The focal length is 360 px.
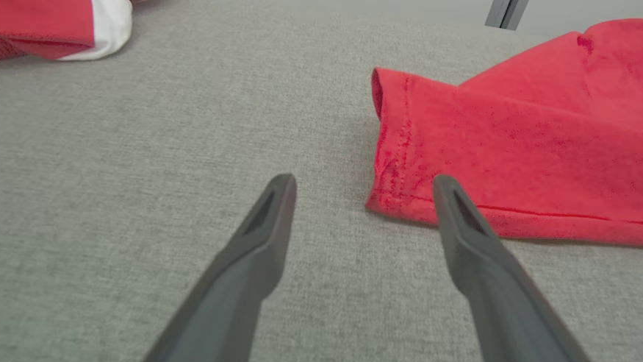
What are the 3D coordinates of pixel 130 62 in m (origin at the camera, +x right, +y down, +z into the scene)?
(-0.124, -0.078, 0.251)

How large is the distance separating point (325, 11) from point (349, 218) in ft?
0.813

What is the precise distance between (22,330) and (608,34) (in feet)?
1.312

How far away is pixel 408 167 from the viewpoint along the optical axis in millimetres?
159

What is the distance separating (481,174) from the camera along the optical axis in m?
0.164

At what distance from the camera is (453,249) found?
81 millimetres

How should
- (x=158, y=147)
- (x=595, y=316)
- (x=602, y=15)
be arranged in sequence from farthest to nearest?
(x=602, y=15)
(x=158, y=147)
(x=595, y=316)

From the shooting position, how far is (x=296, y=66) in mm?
256

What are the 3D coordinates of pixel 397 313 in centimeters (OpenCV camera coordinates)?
(3.0, 5.2, 14.2)

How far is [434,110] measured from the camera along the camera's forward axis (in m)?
0.167

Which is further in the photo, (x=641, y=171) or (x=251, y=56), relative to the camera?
(x=251, y=56)

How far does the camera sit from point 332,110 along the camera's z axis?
220 mm

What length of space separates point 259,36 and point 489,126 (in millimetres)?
199

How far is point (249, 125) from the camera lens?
0.210 m

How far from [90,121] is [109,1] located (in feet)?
0.349

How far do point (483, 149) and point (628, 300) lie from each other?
0.092 m

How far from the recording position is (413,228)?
0.165 m

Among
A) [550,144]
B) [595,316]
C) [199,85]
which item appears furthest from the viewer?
[199,85]

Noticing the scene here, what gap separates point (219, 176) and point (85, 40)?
14.6 cm

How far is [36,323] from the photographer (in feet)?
0.463

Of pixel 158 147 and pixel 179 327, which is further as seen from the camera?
pixel 158 147

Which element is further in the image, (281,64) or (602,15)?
(602,15)

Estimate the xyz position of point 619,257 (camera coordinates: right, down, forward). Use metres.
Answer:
(0.142, 0.037, 0.154)
